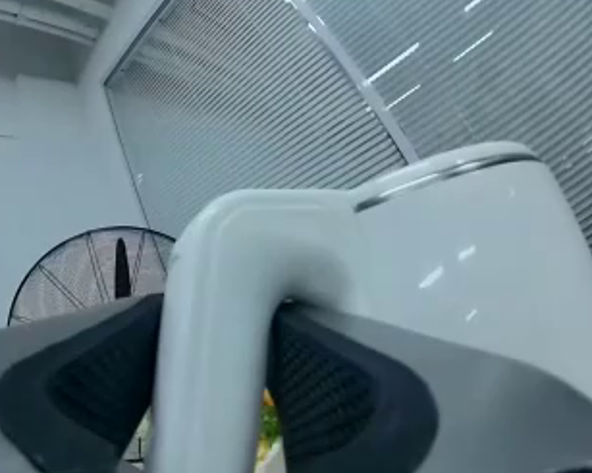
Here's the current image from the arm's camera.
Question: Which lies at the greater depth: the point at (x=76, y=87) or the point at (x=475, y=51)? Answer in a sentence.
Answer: Ranking the point at (x=76, y=87) and the point at (x=475, y=51) by depth, the farther comes out as the point at (x=76, y=87).

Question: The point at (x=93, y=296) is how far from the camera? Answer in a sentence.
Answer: In camera coordinates, the point at (x=93, y=296) has a depth of 778 millimetres.

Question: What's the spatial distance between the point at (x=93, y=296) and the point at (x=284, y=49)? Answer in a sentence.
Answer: The segment joining the point at (x=93, y=296) and the point at (x=284, y=49) has a length of 992 millimetres.

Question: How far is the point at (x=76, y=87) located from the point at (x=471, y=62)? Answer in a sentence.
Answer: The distance of the point at (x=76, y=87) from the point at (x=471, y=62) is about 1955 millimetres.

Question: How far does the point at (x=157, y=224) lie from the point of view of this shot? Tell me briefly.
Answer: The point at (x=157, y=224) is at a depth of 1200 millimetres.

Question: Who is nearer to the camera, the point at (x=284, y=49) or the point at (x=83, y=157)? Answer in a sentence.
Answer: Measured from the camera, the closer of the point at (x=284, y=49) and the point at (x=83, y=157) is the point at (x=284, y=49).

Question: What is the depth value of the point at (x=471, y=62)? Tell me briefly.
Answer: The scene depth at the point at (x=471, y=62) is 630 millimetres.

